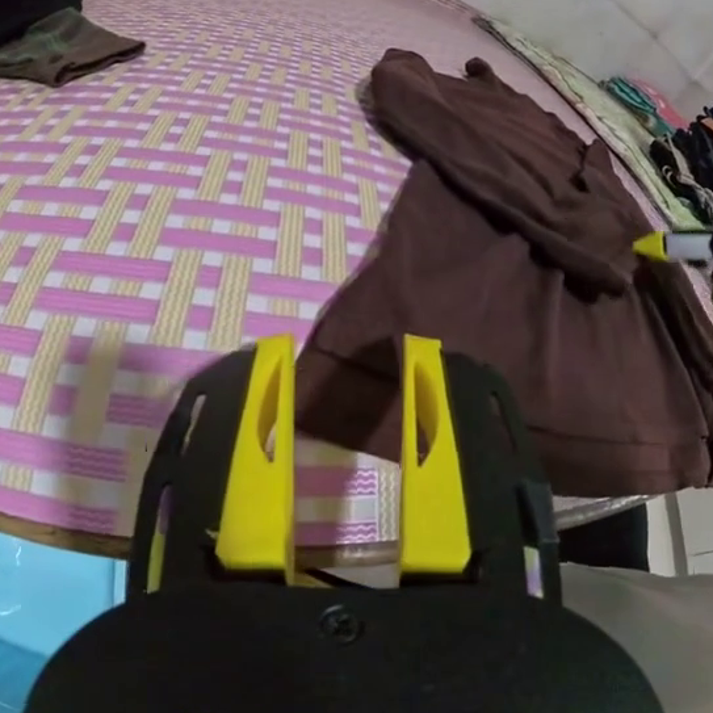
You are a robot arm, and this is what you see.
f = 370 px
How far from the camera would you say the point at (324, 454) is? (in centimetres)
15.2
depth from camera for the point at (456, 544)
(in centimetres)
6.5
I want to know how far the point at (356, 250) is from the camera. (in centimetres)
21.7
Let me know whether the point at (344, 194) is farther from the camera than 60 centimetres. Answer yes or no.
No
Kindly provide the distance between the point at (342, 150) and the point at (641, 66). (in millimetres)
2335
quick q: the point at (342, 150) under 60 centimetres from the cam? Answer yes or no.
Yes
